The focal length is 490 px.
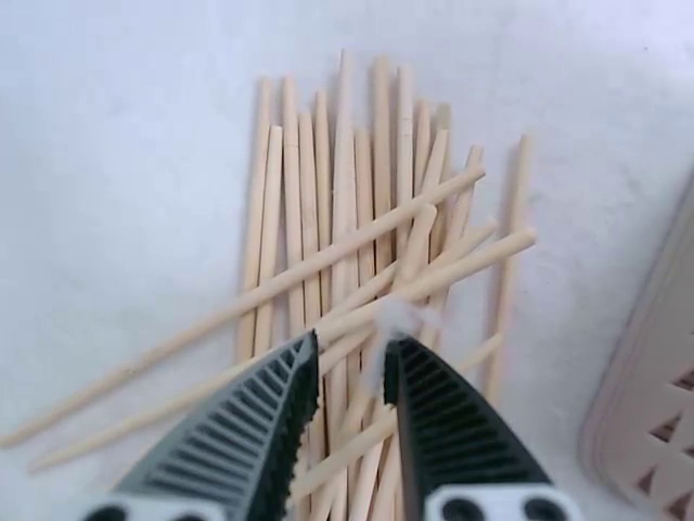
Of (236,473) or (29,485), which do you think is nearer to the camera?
(236,473)

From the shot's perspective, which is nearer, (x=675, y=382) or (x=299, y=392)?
(x=299, y=392)

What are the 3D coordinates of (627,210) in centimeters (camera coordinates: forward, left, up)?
(16.9, -9.6, 1.8)

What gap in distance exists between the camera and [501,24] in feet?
0.566

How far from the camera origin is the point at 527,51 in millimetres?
172

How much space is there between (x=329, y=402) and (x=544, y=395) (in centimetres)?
7.4

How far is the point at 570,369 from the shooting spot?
16.9 cm

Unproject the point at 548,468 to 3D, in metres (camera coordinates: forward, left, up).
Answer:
(0.169, -0.069, -0.071)

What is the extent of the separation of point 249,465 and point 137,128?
0.451 ft

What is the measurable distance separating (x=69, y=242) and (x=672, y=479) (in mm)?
204

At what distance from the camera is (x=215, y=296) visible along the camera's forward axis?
175 millimetres

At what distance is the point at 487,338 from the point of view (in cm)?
17.0

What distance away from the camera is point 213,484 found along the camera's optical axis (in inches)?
3.22

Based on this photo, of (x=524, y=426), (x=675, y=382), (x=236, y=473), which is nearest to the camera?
(x=236, y=473)

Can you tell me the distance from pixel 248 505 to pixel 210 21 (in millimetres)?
164

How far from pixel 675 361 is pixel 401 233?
0.090m

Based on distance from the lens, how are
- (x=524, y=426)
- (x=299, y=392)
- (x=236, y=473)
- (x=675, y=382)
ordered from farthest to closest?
(x=524, y=426) > (x=675, y=382) > (x=299, y=392) > (x=236, y=473)

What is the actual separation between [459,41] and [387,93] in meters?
0.031

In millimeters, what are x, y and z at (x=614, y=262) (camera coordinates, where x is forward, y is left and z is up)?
(169, -92, 0)

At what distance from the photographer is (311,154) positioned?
17.1cm

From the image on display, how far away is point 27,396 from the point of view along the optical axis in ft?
0.584

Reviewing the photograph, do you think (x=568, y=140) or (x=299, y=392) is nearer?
(x=299, y=392)

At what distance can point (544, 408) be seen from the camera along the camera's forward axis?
0.555 ft
